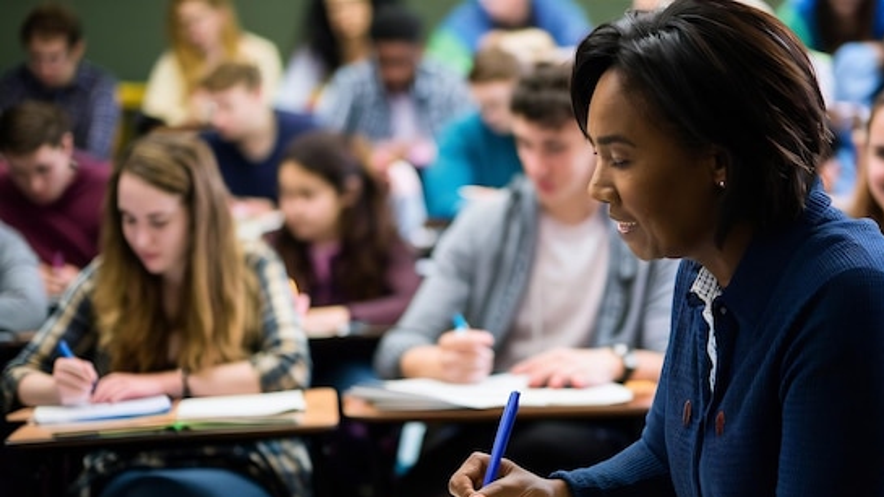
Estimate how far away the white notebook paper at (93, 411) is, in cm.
266.0
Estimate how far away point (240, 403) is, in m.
2.650
